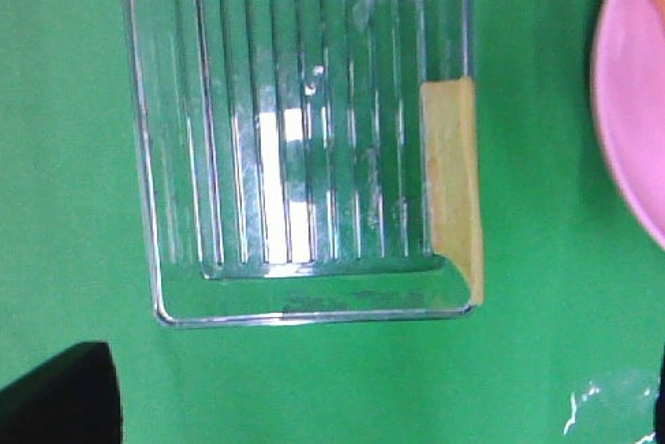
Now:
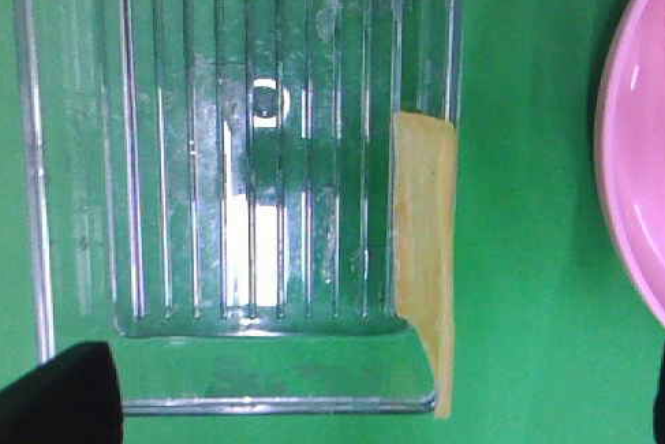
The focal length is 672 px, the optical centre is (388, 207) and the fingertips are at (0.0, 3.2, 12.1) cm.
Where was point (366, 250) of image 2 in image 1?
[405, 200]
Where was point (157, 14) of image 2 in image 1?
[225, 15]
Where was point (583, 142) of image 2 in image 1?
[582, 102]
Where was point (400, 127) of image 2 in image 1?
[427, 96]
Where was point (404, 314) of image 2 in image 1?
[441, 251]
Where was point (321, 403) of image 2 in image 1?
[377, 314]
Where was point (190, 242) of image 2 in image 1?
[259, 199]
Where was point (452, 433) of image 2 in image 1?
[488, 351]
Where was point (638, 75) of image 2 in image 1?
[623, 40]
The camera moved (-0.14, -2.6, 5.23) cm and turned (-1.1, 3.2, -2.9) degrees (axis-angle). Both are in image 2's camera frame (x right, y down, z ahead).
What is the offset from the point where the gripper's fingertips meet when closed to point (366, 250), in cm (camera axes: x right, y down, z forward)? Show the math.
In image 1: (405, 200)
Lens distortion: small
With the camera's turn undone = (405, 200) rotated by (1.1, -3.2, 2.9) degrees = (368, 187)
Disparity in y = 187 - 250 = -63 px
Pixels from centre = 187 - 207 = -20 px
Depth = (focal length * move down - pixels from centre * move ahead) / disparity = (672 * (-2.6) - (-20) * 5.23) / (-63) = (-1747.2 - (-104.6)) / (-63) = -1642.6 / (-63) = 26.1 cm
Right of the camera = (x - centre x) * depth / focal length = (366 - 388) * 26.1 / 672 = -0.9 cm
Down from the camera = (y - centre y) * depth / focal length = (250 - 207) * 26.1 / 672 = 1.7 cm
From the fingertips = (right, down, depth) - fingertips = (-0.9, 1.7, 26.1) - (0.0, 3.2, 12.1) = (-0.9, -1.5, 14.0) cm
Would the fingertips close on that exact spot? no
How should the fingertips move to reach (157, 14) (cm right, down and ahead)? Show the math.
In image 1: (225, 15)
Lens distortion: small
With the camera's turn undone = (225, 15) rotated by (1.1, -3.2, 2.9) degrees = (194, -11)
Disparity in x = 194 - 157 = 37 px
Pixels from centre = 194 - 388 = -194 px
Depth = (focal length * move right - pixels from centre * move ahead) / disparity = (672 * (-0.14) - (-194) * 5.23) / 37 = (-94.08 - (-1014.62)) / 37 = 920.54 / 37 = 24.9 cm
Right of the camera = (x - centre x) * depth / focal length = (157 - 388) * 24.9 / 672 = -8.6 cm
Down from the camera = (y - centre y) * depth / focal length = (14 - 207) * 24.9 / 672 = -7.2 cm
From the fingertips = (right, down, depth) - fingertips = (-8.6, -7.2, 24.9) - (0.0, 3.2, 12.1) = (-8.6, -10.4, 12.8) cm
Would the fingertips close on that exact spot? no
